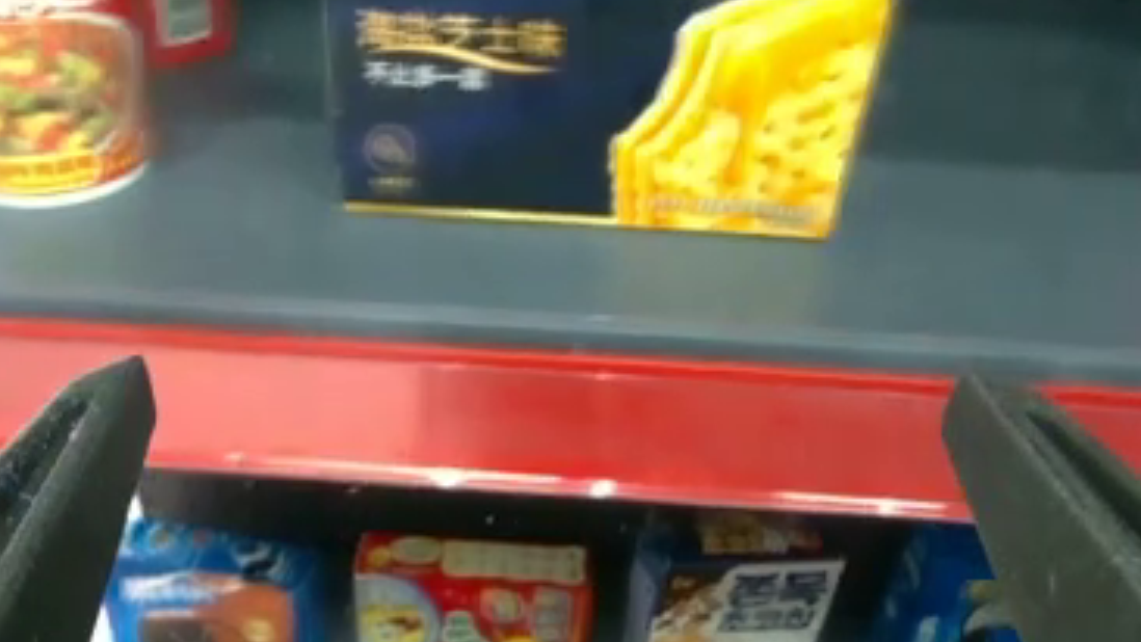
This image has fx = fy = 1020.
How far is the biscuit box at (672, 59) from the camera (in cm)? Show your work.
Physical size ~ 15.2 cm
Endpoints: (328, 59), (877, 59)
Apparent size = 877 - 328 = 549 px
Depth = focal length * physical size / apparent size = 1020 * 15.2 / 549 = 28.2 cm
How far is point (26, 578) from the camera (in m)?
0.091
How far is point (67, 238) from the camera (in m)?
0.304
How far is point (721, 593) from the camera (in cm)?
55.3
